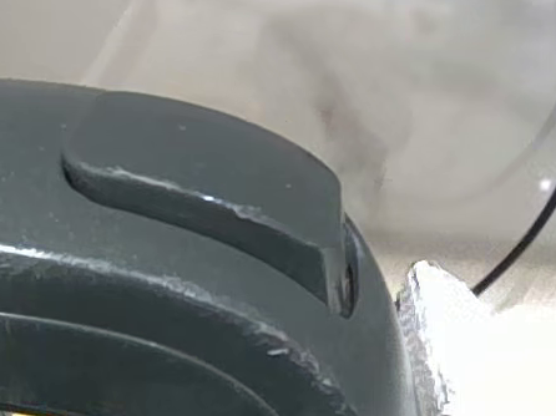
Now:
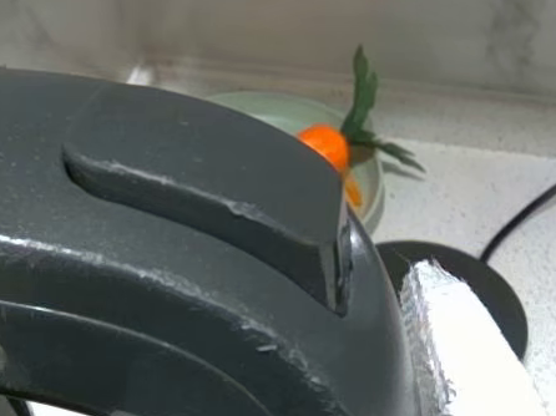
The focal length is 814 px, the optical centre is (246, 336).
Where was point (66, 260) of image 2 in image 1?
moved
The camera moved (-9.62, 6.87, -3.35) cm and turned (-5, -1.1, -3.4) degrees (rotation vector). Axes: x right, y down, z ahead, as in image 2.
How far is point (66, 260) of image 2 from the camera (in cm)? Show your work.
Match in image 1: it moved, so can't triangulate
Depth ~ 7.3 cm
